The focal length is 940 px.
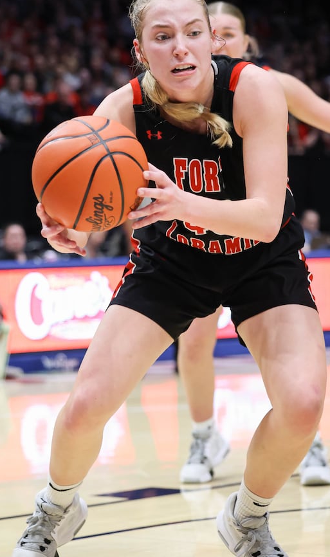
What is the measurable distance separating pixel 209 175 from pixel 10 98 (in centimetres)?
937

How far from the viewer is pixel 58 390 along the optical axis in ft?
25.3

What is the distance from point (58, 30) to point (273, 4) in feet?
20.8

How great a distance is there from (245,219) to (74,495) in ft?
3.55

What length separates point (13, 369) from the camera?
865 cm

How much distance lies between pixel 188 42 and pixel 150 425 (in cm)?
367

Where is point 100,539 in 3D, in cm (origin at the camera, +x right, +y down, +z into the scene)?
(-24, 96, 343)

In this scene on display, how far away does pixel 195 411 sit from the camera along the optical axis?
4.49 meters

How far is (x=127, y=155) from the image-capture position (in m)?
2.57

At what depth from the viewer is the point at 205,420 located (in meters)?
4.52

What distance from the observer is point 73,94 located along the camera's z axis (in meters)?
12.7

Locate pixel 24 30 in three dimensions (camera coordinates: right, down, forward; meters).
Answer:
(-2.10, -3.70, 13.98)

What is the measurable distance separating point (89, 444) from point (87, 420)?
100 millimetres

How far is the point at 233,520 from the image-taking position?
302cm

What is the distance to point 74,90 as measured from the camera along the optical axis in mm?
13024

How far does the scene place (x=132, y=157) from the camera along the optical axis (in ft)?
8.44

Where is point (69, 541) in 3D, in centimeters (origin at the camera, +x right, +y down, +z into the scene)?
(-34, 94, 334)

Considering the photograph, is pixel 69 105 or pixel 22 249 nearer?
pixel 22 249

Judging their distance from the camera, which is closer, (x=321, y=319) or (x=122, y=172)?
(x=122, y=172)

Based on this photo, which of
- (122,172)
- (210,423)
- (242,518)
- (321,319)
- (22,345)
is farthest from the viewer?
(321,319)

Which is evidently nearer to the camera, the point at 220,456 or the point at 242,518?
the point at 242,518

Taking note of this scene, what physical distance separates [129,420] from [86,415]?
139 inches

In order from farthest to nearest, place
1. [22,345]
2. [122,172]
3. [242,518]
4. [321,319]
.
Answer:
[321,319] → [22,345] → [242,518] → [122,172]
